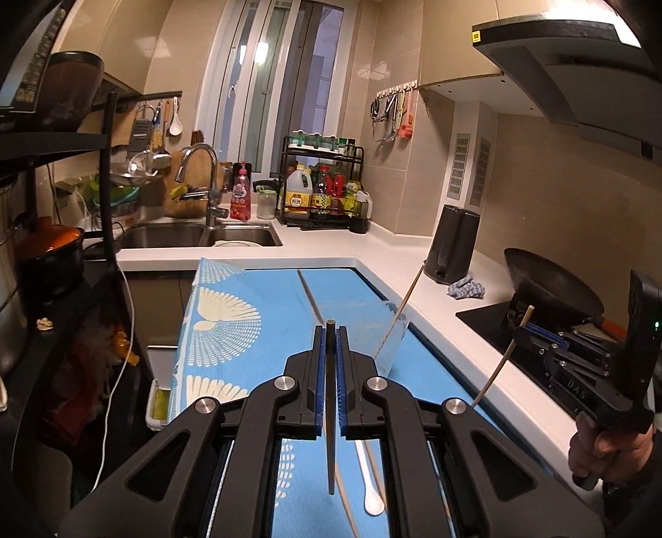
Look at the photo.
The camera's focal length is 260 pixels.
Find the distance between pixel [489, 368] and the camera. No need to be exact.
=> roughly 40 centimetres
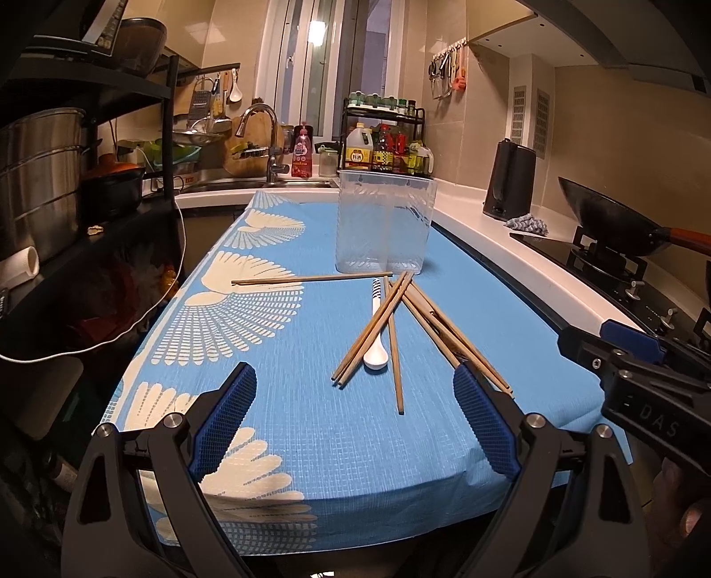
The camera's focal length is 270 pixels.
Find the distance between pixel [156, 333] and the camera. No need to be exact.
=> roughly 24 centimetres
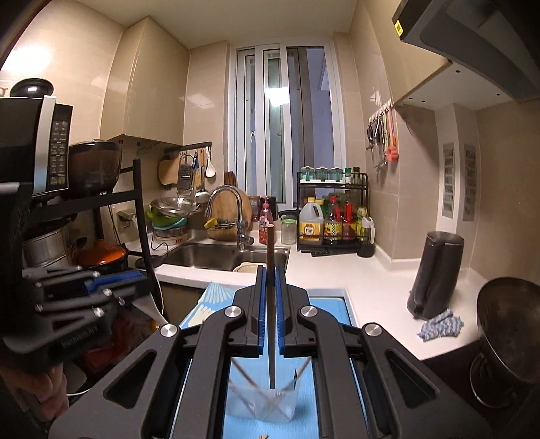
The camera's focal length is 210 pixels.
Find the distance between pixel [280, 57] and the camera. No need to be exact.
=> roughly 114 centimetres
